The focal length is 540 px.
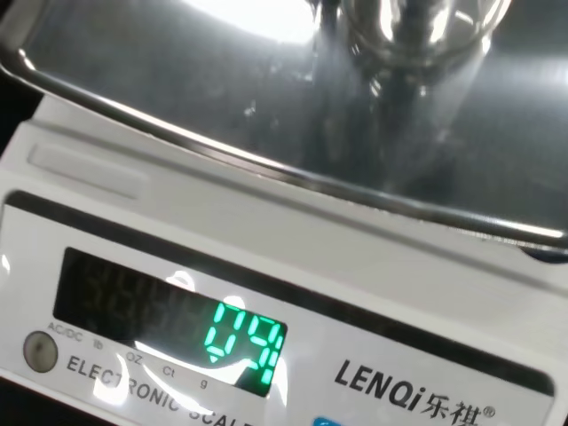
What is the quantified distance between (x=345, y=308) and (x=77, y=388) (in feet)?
0.310

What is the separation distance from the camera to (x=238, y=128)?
0.521ft

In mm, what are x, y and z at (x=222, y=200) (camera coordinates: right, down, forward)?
(-20, -4, 172)

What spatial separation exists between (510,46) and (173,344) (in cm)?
14.1

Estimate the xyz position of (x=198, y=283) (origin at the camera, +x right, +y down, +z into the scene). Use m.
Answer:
(-0.028, 0.022, 0.172)

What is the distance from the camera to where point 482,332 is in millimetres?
157

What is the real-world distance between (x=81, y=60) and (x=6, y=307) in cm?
8.7

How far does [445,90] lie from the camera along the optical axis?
0.532 feet

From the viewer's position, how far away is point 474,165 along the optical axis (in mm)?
153

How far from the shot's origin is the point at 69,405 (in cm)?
18.5

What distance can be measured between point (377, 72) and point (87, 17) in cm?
9.2

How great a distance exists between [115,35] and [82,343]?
10.1 centimetres

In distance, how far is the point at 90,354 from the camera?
18.2 centimetres

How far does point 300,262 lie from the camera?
0.165 metres

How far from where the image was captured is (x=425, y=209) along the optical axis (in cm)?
14.8

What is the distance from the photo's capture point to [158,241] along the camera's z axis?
172mm

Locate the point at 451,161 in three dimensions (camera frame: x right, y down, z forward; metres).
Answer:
(0.047, -0.015, 0.154)
